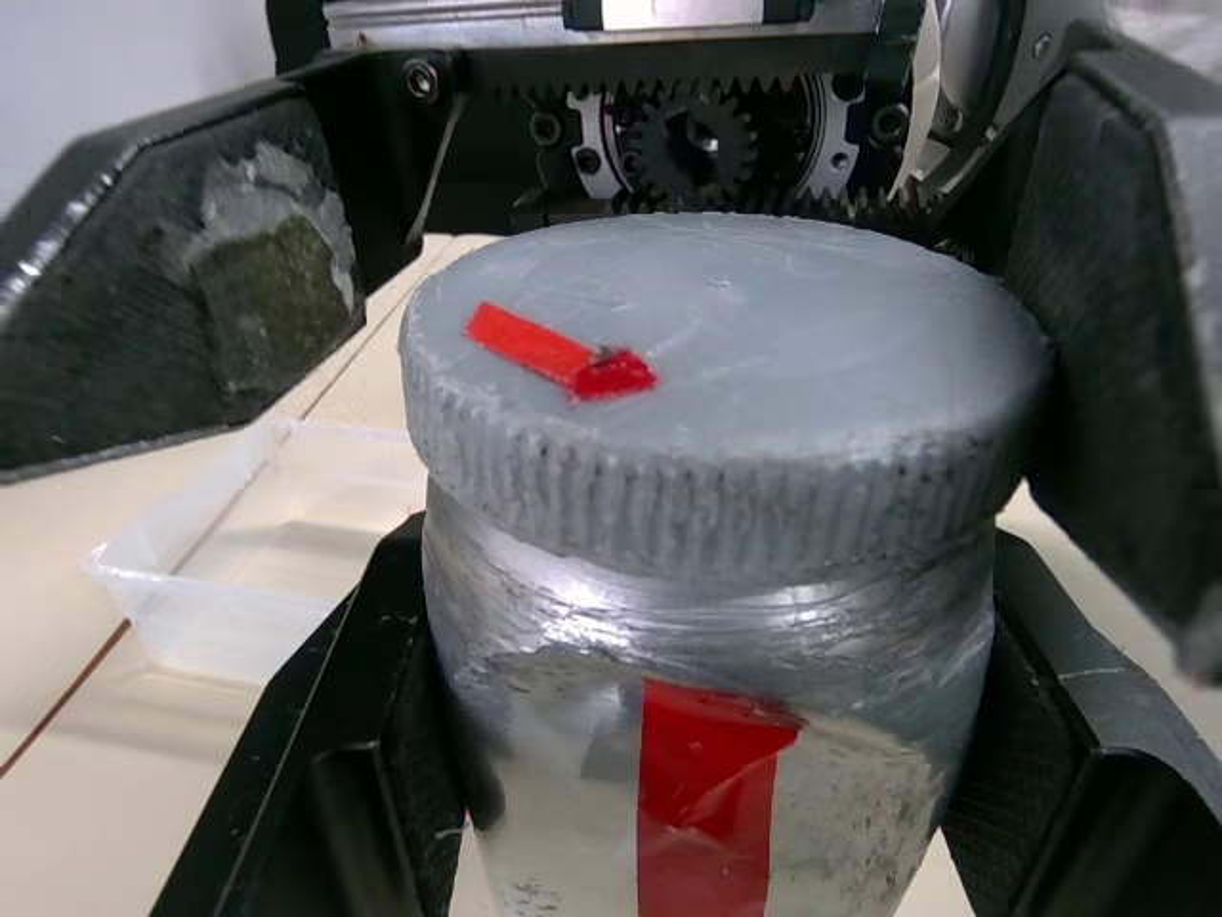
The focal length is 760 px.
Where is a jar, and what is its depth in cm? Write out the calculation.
Location: (716, 767)
Endpoints: (426, 566), (990, 566)
Span in pixels = 990 - 426 = 564 px
True span ≈ 4.6 cm
Distance from the camera = focal length × true span / span in pixels = 760 × 4.6 / 564 = 6.2 cm
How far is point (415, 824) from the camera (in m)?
0.07
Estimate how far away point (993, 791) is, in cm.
6.7
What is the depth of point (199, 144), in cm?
6.1
